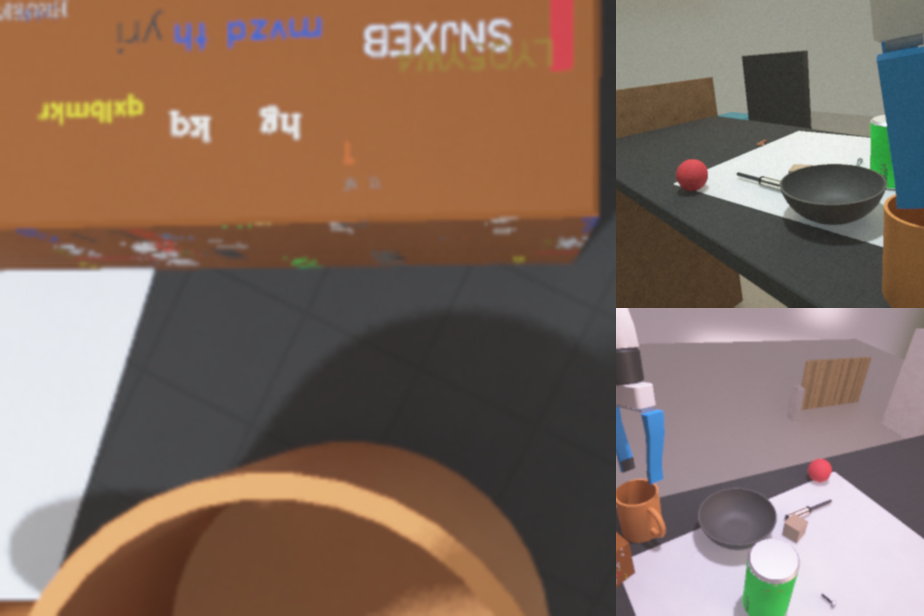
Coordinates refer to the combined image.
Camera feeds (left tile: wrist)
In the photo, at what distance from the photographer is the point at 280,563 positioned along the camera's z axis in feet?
0.850

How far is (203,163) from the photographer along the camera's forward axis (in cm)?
19.1

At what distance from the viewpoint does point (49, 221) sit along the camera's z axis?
19.3 centimetres

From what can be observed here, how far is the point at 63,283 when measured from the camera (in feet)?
0.889

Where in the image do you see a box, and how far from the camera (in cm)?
[193, 55], 19.2 cm
